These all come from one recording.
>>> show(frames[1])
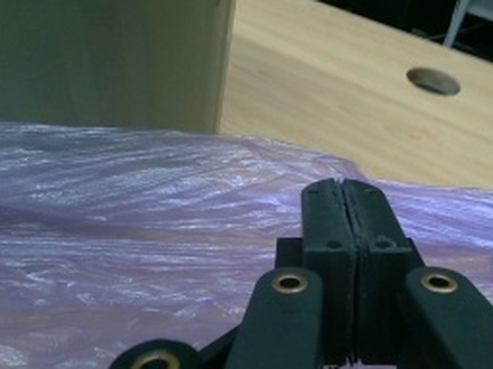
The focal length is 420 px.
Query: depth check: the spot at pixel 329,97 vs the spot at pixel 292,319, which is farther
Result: the spot at pixel 329,97
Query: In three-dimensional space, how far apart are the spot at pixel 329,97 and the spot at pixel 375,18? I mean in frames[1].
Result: 65.9in
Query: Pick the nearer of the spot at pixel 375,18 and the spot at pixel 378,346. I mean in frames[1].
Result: the spot at pixel 378,346
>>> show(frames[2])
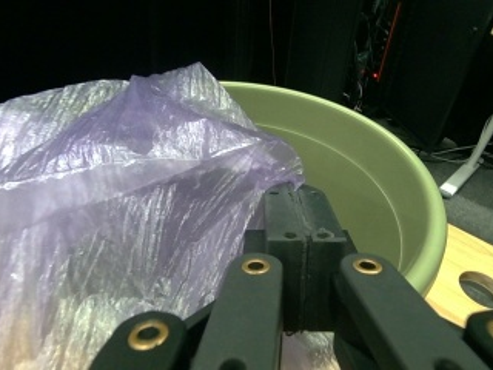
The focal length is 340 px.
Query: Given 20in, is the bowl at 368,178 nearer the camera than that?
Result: yep
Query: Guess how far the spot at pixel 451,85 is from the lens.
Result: 57.6in
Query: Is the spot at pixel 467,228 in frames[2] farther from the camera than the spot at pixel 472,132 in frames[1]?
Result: yep
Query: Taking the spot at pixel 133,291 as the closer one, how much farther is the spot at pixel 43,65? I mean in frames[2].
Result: 38.9in
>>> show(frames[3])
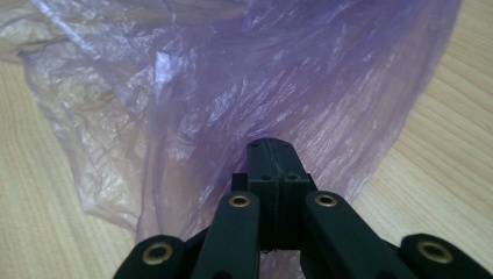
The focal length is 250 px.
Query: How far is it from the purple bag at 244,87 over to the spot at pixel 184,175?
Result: 1.9in
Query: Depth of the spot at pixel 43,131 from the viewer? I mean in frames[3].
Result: 4.5in
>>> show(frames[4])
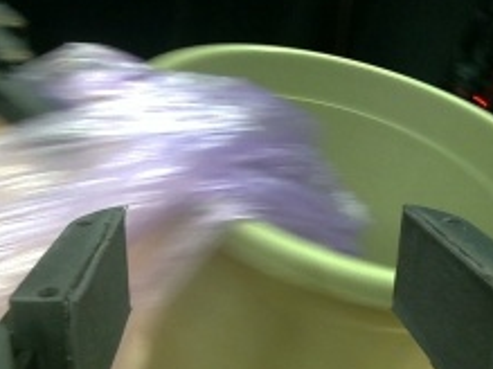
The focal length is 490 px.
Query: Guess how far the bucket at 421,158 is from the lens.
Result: 12.6in
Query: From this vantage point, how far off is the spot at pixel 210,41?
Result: 59.9in
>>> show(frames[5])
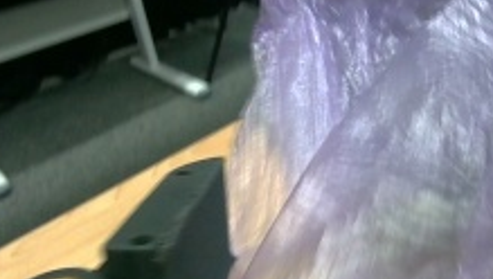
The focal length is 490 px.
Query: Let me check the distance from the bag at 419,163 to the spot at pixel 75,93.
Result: 86.0in
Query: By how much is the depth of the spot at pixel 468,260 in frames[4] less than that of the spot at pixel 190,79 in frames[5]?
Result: 78.1in
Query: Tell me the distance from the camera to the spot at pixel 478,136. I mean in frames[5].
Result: 3.7in
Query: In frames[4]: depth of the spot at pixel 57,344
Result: 2.6in
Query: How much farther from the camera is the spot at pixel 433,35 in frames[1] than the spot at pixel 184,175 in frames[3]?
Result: 69.1in
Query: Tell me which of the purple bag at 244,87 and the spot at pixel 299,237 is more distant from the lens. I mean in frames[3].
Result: the purple bag at 244,87
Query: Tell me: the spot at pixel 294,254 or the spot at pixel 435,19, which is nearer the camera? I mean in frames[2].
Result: the spot at pixel 294,254
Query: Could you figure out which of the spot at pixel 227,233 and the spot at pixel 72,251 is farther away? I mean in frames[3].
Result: the spot at pixel 72,251
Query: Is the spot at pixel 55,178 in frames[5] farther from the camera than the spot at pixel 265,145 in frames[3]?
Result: yep
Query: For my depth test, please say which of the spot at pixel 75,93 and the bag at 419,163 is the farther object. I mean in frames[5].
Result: the spot at pixel 75,93
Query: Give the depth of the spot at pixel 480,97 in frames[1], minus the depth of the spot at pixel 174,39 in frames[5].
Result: -85.1in
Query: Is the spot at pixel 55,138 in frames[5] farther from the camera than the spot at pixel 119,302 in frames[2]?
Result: yep
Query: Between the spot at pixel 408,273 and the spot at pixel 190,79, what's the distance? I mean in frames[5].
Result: 78.9in
